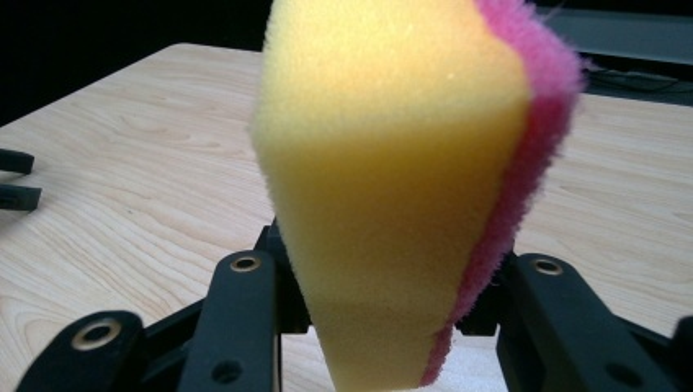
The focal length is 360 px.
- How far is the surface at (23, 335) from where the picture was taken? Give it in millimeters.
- Somewhere near 247mm.
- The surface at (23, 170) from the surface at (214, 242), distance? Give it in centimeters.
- About 27.7cm.
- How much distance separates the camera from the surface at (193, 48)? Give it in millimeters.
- Looks like 657mm.
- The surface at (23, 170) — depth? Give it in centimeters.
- 39.2cm or so.
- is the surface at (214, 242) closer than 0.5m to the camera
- Yes.
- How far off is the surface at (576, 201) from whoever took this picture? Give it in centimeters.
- It's about 28.3cm away.
